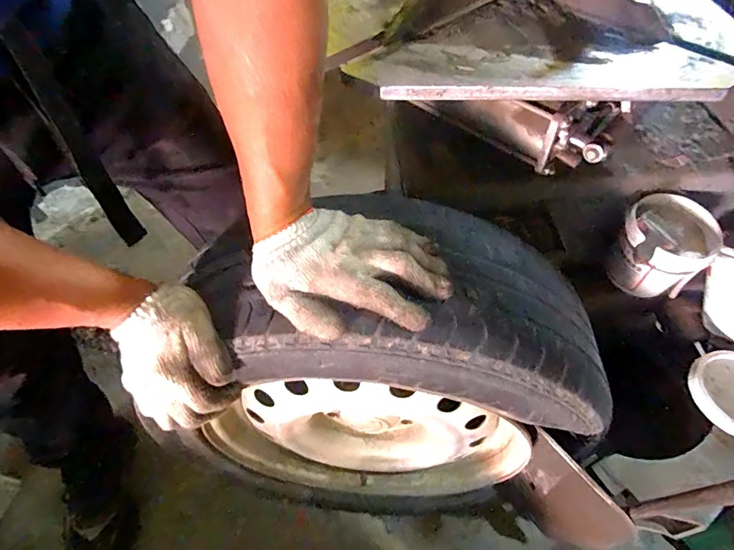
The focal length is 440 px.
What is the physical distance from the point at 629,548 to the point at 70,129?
1102 millimetres

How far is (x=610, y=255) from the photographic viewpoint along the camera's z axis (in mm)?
660

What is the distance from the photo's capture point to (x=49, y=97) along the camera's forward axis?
0.451 metres

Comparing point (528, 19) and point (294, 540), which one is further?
point (294, 540)

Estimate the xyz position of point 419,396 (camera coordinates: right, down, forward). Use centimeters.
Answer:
(6.3, 14.2, 50.7)

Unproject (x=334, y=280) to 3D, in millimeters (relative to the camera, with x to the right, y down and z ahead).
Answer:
(-26, 5, 362)

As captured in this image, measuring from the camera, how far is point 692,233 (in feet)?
2.019

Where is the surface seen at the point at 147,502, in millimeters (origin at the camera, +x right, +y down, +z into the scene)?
(-426, 446, 889)

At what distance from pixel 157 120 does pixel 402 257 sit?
0.377 metres

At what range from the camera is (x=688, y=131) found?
687mm

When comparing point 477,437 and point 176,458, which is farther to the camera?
point 176,458

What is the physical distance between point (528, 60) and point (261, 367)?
404 mm

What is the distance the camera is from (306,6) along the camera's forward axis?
275mm

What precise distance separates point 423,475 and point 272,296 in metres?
0.535

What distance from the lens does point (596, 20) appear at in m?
0.486

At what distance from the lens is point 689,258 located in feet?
1.889

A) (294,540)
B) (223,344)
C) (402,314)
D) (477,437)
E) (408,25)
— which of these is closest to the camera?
(402,314)

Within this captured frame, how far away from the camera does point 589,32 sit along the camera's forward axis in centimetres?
47.0

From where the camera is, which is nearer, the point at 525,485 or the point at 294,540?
the point at 525,485

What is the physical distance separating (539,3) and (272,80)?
0.393 meters

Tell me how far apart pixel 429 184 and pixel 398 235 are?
0.301 metres

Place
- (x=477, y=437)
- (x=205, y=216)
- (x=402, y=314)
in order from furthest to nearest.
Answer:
1. (x=205, y=216)
2. (x=477, y=437)
3. (x=402, y=314)

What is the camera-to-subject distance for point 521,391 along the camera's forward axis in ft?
1.329
